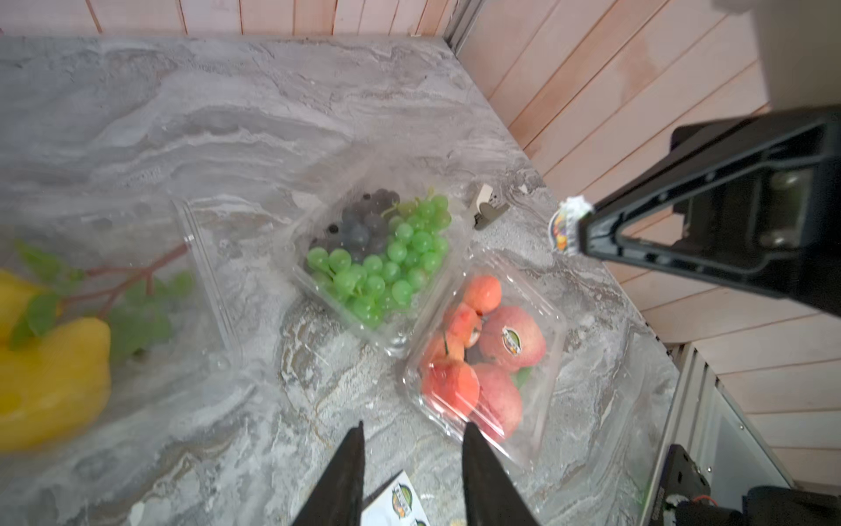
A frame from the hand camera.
Query: Where is the sticker at [512, 344] left-right relative to the gripper fingers, and how far (centimetres)?
Result: 8.8 right
Query: Looking down the gripper's axis, how far ahead of the tips is the sticker at [512, 344] (centimetres)?
Result: 14.2
